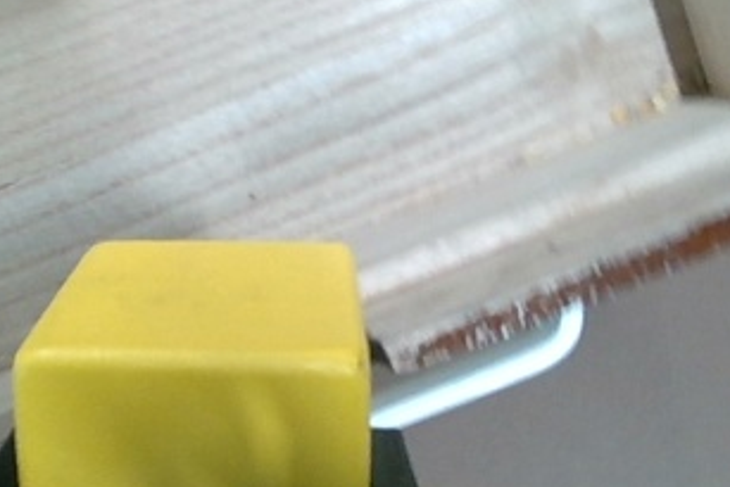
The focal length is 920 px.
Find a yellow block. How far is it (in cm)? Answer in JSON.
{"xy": [193, 443], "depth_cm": 12.3}
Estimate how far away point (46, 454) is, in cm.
12.5
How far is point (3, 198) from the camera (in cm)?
29.3
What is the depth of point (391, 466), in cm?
14.0
